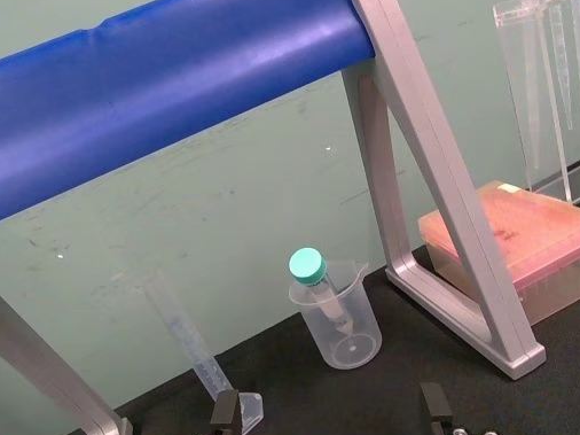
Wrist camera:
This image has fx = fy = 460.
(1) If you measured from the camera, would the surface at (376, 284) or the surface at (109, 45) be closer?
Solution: the surface at (109, 45)
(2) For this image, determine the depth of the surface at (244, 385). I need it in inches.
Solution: about 15.0 inches
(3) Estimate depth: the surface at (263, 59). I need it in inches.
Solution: about 9.6 inches
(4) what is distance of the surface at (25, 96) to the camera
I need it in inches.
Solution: about 9.1 inches
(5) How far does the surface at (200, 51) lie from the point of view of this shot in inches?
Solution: about 9.4 inches
